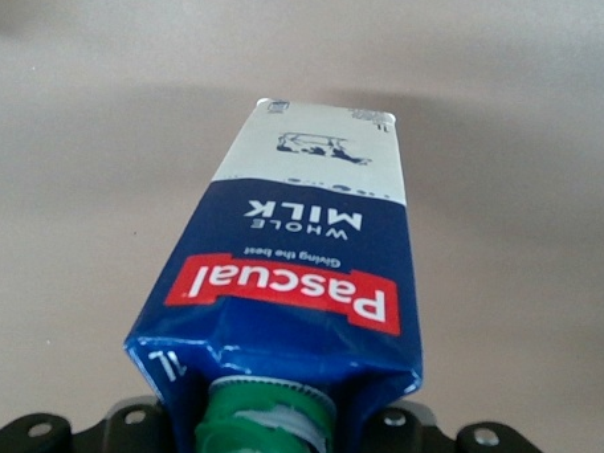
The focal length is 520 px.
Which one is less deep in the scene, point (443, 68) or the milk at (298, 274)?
milk at (298, 274)
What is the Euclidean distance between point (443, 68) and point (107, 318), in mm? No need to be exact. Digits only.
390
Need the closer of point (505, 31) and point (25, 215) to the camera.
point (505, 31)
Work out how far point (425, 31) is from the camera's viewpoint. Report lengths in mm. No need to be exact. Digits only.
400
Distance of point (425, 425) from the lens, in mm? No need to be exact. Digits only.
117
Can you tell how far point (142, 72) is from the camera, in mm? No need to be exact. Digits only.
420
